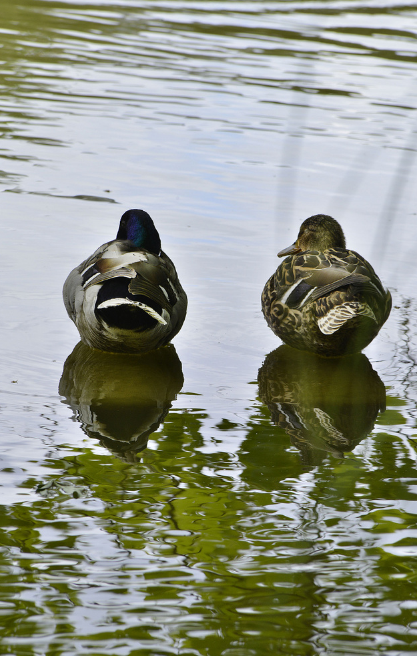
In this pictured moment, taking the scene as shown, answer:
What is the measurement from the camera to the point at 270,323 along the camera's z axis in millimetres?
11225

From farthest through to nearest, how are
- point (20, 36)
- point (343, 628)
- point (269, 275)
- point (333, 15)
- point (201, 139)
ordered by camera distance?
point (333, 15), point (20, 36), point (201, 139), point (269, 275), point (343, 628)

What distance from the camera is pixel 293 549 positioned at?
22.4 feet

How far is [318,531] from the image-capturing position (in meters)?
7.12

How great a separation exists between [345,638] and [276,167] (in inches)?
477

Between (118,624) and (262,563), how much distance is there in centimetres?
92

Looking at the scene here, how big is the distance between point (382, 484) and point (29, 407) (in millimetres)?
2138

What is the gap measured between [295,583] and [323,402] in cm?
362

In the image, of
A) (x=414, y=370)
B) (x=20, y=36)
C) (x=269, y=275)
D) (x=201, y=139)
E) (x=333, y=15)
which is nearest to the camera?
(x=414, y=370)

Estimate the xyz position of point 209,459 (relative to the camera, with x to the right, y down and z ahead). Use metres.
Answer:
(0.00, 0.63, 8.28)

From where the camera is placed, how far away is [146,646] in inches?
223

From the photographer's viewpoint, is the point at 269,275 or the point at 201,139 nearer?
the point at 269,275

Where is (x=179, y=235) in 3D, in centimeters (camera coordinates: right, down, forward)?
(-25, -77, 1441)

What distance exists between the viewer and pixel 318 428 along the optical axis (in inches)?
365

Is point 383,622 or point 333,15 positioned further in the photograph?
point 333,15

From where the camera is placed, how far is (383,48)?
27.5 metres

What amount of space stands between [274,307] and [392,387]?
1.16 metres

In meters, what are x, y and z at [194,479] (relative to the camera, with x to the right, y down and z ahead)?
(-0.06, 0.69, 7.85)

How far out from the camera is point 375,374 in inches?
420

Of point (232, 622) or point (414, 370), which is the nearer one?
point (232, 622)

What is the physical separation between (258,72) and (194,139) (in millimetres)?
5549

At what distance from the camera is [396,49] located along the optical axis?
2737 cm

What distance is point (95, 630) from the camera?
5.78 meters
